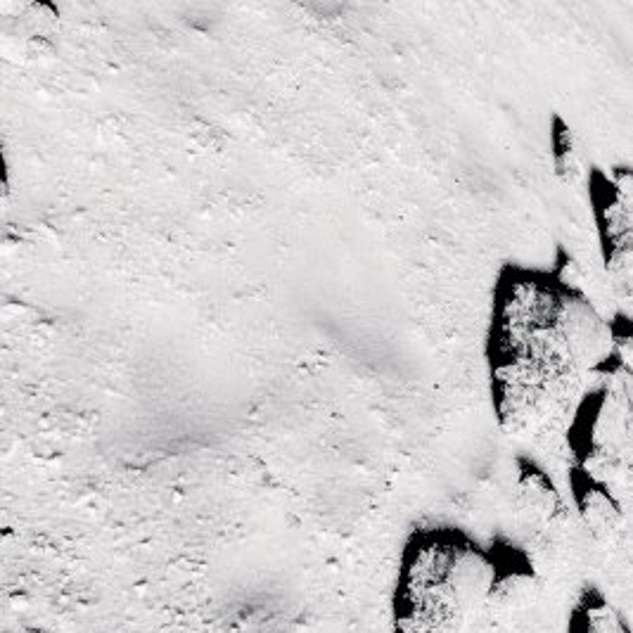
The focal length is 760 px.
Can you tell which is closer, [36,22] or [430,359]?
[36,22]

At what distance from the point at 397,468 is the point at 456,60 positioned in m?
4.44

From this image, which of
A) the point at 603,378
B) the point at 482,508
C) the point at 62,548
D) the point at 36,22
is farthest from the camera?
the point at 603,378

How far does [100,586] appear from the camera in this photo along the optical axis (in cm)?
408

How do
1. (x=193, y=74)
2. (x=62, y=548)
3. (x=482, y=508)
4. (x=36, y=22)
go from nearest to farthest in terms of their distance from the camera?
(x=62, y=548) → (x=36, y=22) → (x=193, y=74) → (x=482, y=508)

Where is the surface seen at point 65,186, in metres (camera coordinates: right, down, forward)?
(-1.51, -0.79, 4.72)

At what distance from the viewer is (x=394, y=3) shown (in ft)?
24.4

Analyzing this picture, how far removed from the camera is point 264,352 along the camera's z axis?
5193mm

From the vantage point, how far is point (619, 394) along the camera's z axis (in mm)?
7143

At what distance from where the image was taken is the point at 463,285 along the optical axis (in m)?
6.71

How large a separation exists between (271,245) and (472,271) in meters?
2.21

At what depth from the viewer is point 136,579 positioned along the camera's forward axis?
13.8 ft

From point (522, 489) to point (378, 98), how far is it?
3670mm

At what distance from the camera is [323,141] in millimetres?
6225

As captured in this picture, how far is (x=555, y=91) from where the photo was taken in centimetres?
879

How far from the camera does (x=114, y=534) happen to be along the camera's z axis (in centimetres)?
421

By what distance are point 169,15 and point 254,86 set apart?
2.59ft

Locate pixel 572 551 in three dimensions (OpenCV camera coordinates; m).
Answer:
(2.26, 2.06, 6.52)

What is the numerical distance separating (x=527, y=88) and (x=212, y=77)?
4.23 metres

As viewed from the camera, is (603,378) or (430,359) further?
(603,378)

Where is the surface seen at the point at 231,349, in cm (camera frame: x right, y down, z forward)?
(-55, 22, 504)

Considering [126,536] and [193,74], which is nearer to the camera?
[126,536]

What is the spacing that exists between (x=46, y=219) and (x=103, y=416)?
1213 millimetres
